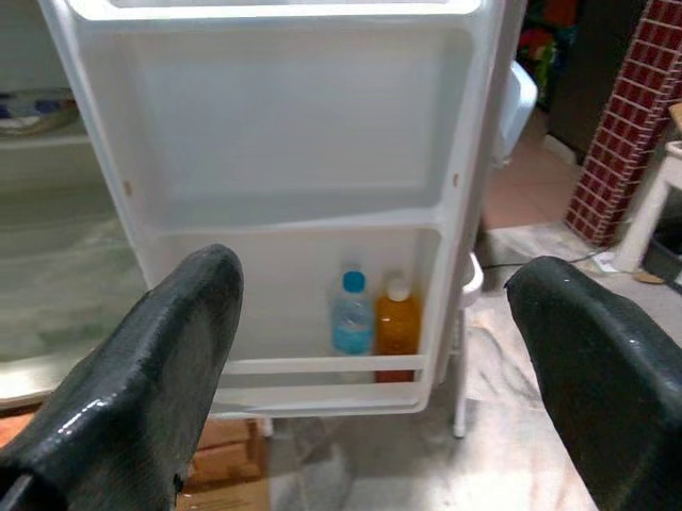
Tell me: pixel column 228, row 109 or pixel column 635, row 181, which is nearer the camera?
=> pixel column 228, row 109
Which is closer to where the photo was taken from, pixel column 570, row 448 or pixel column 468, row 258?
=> pixel column 570, row 448
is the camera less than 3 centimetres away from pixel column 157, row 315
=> nope
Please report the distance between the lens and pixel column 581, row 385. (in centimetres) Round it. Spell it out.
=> seven centimetres
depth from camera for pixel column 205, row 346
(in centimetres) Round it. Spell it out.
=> eight centimetres
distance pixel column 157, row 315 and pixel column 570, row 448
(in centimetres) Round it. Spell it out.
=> eight centimetres
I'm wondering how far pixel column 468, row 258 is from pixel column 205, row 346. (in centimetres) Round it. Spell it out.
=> forty-four centimetres
